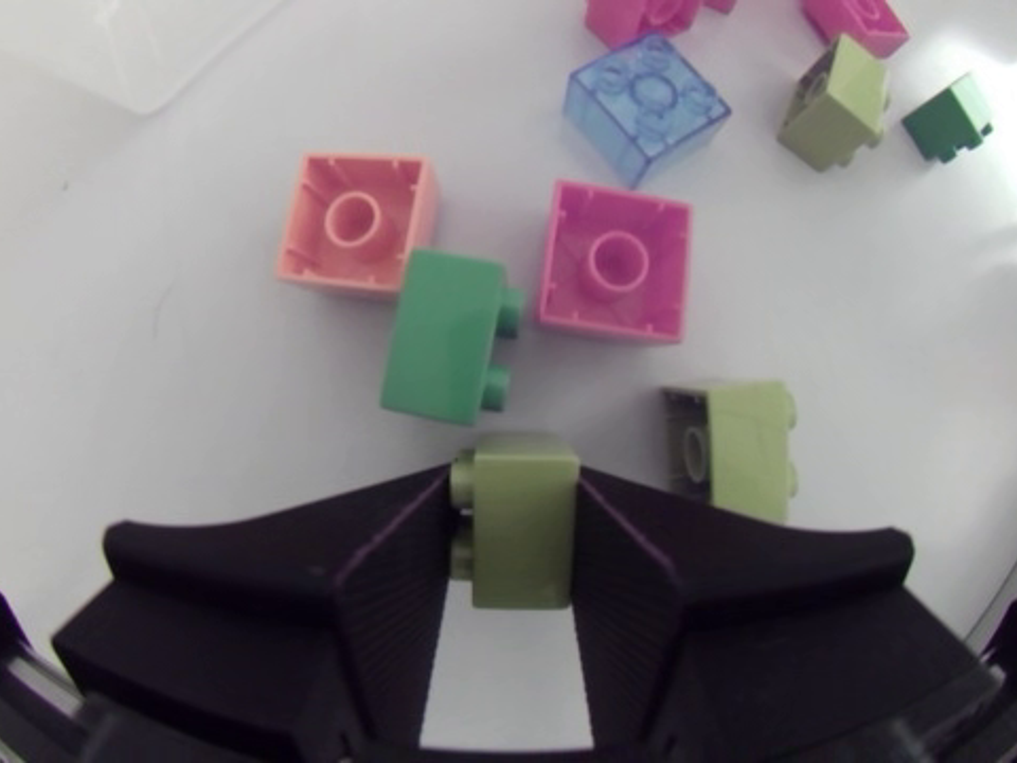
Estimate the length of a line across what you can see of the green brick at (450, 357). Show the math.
Actual size ~ 3.0 cm
Edge pixels: (439, 418), (468, 259)
Apparent size = sqrt((468 - 439)**2 + (418 - 259)**2) = 162 px
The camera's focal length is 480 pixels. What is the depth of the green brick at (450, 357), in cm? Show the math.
Distance from the camera = focal length * actual size / apparent size = 480 * 3.0 / 162 = 8.9 cm
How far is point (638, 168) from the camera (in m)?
0.109
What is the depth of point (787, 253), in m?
0.121
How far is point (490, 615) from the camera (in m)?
0.117
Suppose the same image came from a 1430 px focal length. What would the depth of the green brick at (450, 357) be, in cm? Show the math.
Distance from the camera = focal length * actual size / apparent size = 1430 * 3.0 / 162 = 26.5 cm
